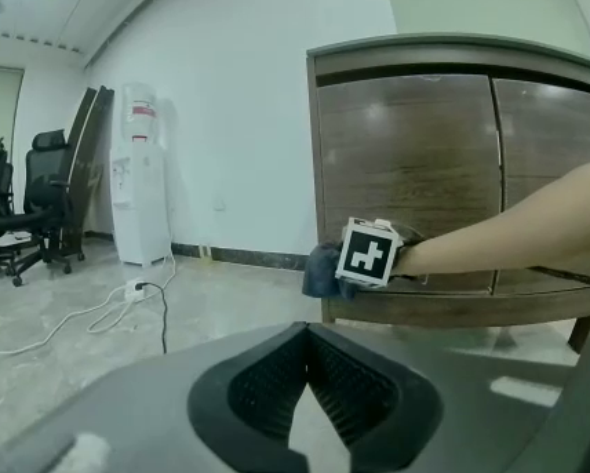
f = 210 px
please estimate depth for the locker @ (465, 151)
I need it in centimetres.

Around 30.1 centimetres.

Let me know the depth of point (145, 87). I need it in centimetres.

Around 107.4 centimetres.

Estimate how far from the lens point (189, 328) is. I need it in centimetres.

Around 64.5 centimetres.

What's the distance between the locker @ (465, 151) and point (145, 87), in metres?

Around 1.821 metres.

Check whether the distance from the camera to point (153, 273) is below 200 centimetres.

Yes.

